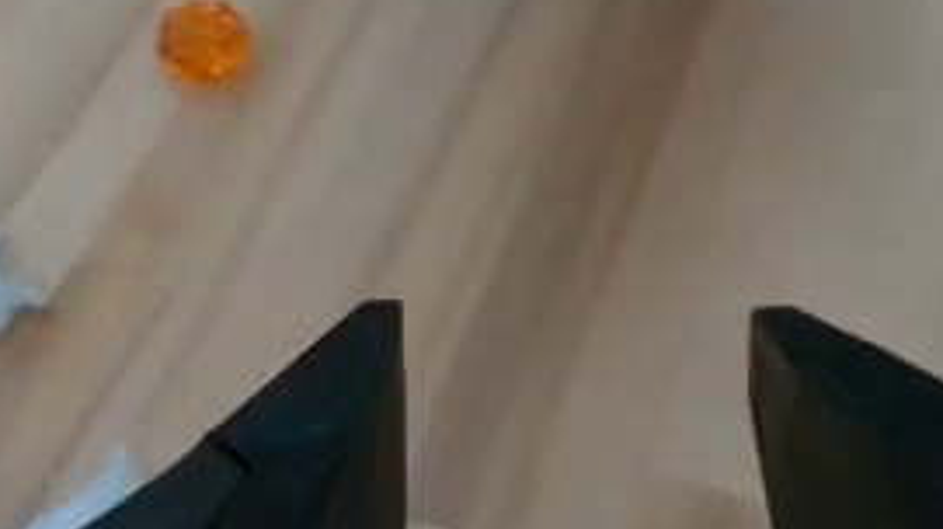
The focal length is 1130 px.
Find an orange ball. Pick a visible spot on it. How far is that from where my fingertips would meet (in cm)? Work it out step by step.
Where the fingertips would meet: at (626, 367), depth ≈ 11.0 cm
Orange ball: at (203, 26), depth ≈ 29.0 cm
Forward = object depth − fingertip depth = 29.0 − 11.0 = 18.0 cm
Right of the fingertips ≈ -9.2 cm
Down from the fingertips ≈ -5.6 cm
Distance = √(forward² + right² + down²) = √(18.0² + (-9.2)² + (-5.6)²) = 21.0 cm
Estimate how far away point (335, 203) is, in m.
0.269
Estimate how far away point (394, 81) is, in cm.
29.2
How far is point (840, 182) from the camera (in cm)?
27.4
